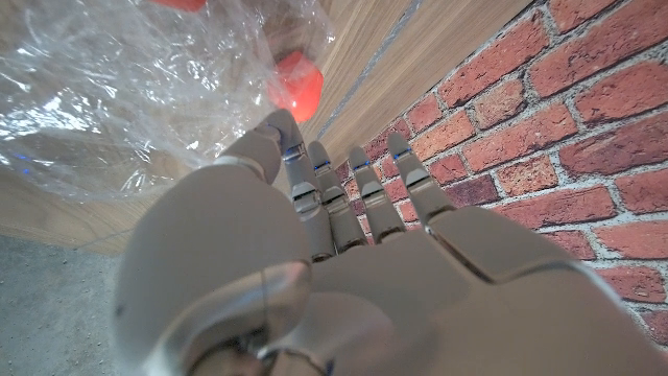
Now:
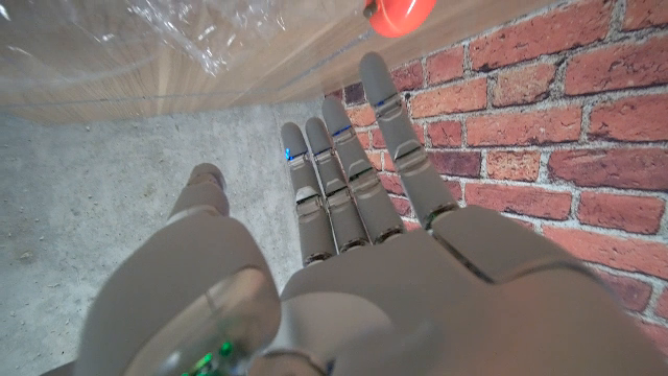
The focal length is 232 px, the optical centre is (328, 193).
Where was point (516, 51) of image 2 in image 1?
[479, 81]
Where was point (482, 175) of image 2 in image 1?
[502, 196]
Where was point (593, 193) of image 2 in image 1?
[628, 177]
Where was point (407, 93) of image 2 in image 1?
[401, 146]
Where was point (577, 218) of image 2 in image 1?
[628, 210]
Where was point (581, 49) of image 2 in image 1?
[534, 59]
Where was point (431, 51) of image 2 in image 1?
[408, 106]
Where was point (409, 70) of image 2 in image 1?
[395, 128]
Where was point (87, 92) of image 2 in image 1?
[137, 219]
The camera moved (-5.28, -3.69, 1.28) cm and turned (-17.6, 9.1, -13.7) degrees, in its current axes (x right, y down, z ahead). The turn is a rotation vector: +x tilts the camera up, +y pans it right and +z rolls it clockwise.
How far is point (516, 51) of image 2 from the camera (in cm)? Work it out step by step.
Match in image 1: (479, 81)
Lens distortion: small, but non-square pixels can throw off triangulation
Depth ~ 41.4 cm
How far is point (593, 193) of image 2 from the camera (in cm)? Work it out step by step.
Match in image 1: (628, 177)
Lens distortion: small
With the camera's turn undone = (628, 177) rotated by (17.6, -9.1, 13.7) degrees = (554, 171)
Parallax in x = 554 - 593 = -39 px
Pixels from centre = 554 - 328 = 226 px
Depth = (focal length * move right - pixels from centre * move ahead) / parallax = (232 * (-5.28) - 226 * 1.28) / (-39) = (-1224.96 - 289.28) / (-39) = -1514.24 / (-39) = 38.8 cm
